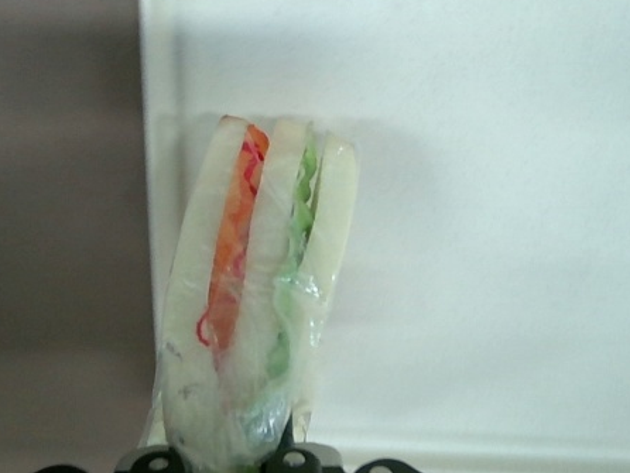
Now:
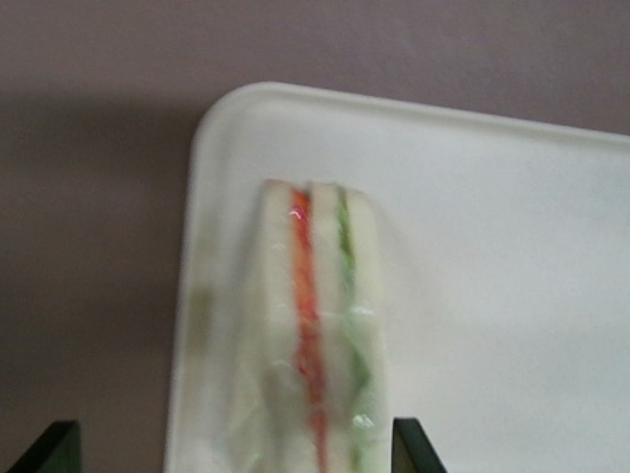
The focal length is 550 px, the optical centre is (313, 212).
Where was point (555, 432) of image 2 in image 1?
[590, 283]
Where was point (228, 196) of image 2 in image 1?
[191, 23]
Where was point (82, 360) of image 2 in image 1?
[50, 234]
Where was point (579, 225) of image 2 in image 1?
[622, 31]
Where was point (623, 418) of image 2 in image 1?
out of view
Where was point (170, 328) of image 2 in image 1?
[143, 190]
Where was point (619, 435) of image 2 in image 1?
out of view
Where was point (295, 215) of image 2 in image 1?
moved
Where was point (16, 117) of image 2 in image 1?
out of view
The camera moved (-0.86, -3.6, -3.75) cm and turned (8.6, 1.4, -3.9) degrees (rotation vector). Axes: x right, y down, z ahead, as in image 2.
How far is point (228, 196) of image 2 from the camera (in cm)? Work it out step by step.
Same point in image 1: (191, 23)
Lens distortion: small
Without the rotation = (191, 23) rotated by (-8.6, -1.4, 3.9) degrees = (192, 103)
Disparity in y = 103 - 196 = -93 px
Pixels from centre = 103 - 212 = -109 px
Depth = (focal length * move down - pixels from centre * move ahead) / disparity = (550 * (-3.6) - (-109) * (-3.75)) / (-93) = (-1980 - 408.75) / (-93) = -2388.75 / (-93) = 25.7 cm
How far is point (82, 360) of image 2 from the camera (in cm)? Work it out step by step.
Same point in image 1: (50, 234)
Lens distortion: small
Without the rotation = (50, 234) rotated by (-8.6, -1.4, 3.9) degrees = (25, 299)
Disparity in y = 299 - 360 = -61 px
Pixels from centre = 299 - 212 = 87 px
Depth = (focal length * move down - pixels from centre * move ahead) / disparity = (550 * (-3.6) - 87 * (-3.75)) / (-61) = (-1980 - (-326.25)) / (-61) = -1653.75 / (-61) = 27.1 cm
